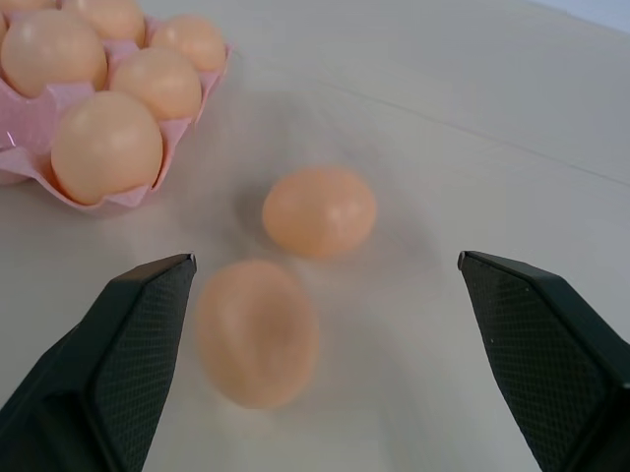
the surface at [284, 308] depth estimate (millimetres) = 118
est. distance the surface at [596, 427] to the surface at [528, 319] (millimetres) = 20
the surface at [370, 435] observed depth (millimetres) = 120
the surface at [528, 319] depth (millimetres) = 73
